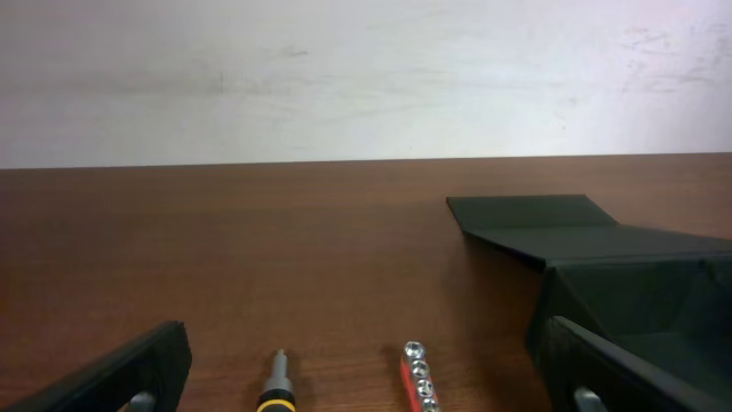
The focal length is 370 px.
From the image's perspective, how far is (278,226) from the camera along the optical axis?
0.471 meters

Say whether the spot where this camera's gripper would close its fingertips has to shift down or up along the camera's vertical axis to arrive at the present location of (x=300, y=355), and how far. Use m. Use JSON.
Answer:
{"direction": "down", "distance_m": 0.087}

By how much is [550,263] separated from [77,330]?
397 millimetres

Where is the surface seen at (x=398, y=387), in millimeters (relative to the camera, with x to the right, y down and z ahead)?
(24, 135, 278)

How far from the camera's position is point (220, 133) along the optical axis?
2.019 ft

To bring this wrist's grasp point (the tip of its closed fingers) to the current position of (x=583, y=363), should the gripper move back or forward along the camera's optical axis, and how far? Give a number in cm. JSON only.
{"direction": "back", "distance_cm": 1.8}

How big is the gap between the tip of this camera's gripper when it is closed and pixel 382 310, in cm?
25.9

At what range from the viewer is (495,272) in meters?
0.396

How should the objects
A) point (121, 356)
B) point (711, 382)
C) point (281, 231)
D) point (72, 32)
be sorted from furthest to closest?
point (72, 32) > point (281, 231) > point (711, 382) > point (121, 356)

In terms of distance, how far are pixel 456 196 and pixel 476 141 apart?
162 mm

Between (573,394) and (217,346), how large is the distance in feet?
0.961

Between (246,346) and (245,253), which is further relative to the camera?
(245,253)

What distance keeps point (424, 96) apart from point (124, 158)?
0.515m

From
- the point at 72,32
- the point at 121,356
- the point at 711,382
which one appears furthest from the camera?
the point at 72,32

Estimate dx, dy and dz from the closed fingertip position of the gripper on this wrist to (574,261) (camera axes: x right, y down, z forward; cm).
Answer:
(15.5, 0.7, 17.9)

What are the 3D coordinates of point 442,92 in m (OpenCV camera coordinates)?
(0.124, -0.189, 0.610)

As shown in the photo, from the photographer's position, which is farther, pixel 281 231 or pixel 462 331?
pixel 281 231

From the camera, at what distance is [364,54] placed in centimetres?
57.3

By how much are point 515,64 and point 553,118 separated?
12.4 centimetres

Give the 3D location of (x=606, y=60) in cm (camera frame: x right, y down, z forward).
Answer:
(39.5, -24.2, 60.6)

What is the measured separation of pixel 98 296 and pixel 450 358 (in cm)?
33.5

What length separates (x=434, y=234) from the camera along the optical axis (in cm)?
45.8

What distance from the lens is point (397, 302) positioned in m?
0.355

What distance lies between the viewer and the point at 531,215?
495 millimetres

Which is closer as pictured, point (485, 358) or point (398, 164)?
point (485, 358)

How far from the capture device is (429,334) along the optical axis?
322 mm

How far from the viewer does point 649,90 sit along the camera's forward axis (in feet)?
2.089
